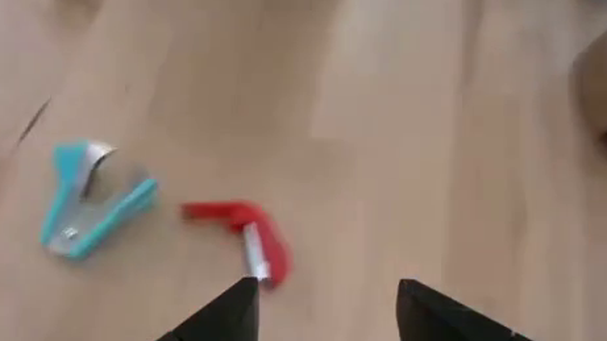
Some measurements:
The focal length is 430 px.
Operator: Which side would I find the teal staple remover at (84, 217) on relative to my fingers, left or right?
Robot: left
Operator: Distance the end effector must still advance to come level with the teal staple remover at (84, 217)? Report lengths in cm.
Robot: 9.5 cm
